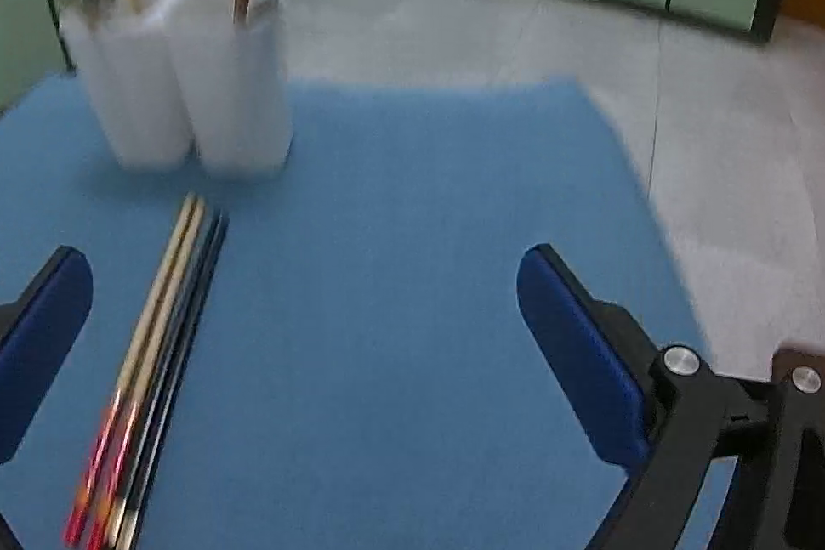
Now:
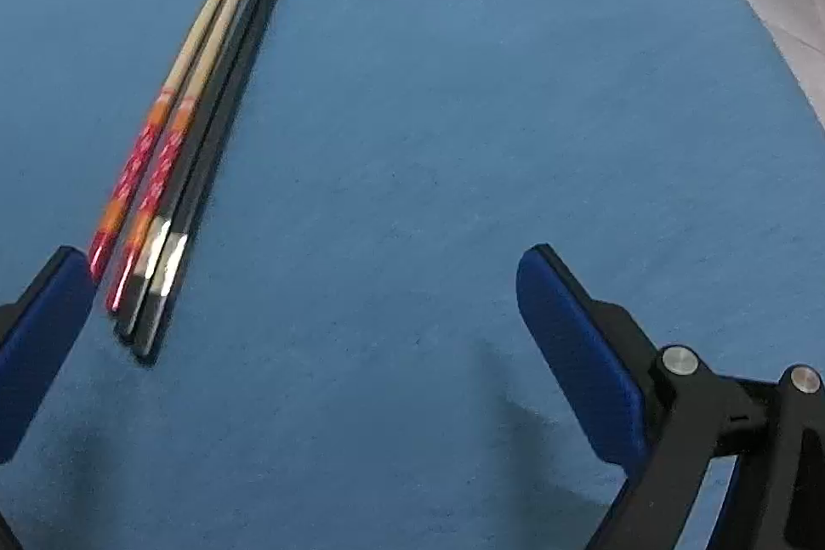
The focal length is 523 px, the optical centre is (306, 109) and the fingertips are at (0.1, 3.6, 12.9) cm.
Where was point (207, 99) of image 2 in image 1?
[148, 400]
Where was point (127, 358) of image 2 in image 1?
out of view
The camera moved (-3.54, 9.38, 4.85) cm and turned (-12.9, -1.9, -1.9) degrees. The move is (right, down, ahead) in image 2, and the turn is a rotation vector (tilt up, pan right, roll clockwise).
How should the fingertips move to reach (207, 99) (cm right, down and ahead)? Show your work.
Match in image 1: (148, 400)
Lens distortion: too large to triangulate
Estimated depth ≈ 19.9 cm
Right of the camera = (x - centre x) * depth / focal length = (207 - 306) * 19.9 / 523 = -3.8 cm
Down from the camera = (y - centre y) * depth / focal length = (99 - 109) * 19.9 / 523 = -0.4 cm
From the fingertips = (right, down, depth) - fingertips = (-3.8, -0.4, 19.9) - (0.1, 3.6, 12.9) = (-3.9, -4.0, 7.0) cm
Between the fingers? no
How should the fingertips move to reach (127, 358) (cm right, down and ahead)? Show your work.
Match in image 1: out of view, so can't triangulate
Estimated depth ≈ 13.3 cm
Right of the camera ≈ -5.2 cm
Down from the camera ≈ 7.2 cm
From the fingertips = (right, down, depth) - fingertips = (-5.2, 7.2, 13.3) - (0.1, 3.6, 12.9) = (-5.3, 3.6, 0.4) cm
Between the fingers? no
